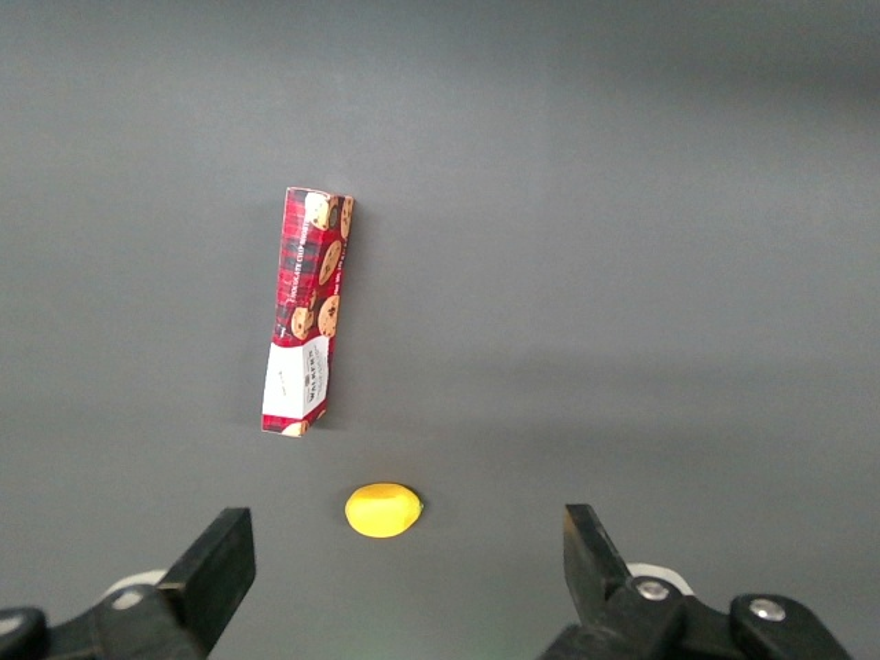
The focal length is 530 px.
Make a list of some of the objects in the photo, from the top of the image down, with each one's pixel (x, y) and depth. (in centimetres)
- red cookie box: [316, 224], 46.6 cm
- yellow lemon: [384, 509], 57.0 cm

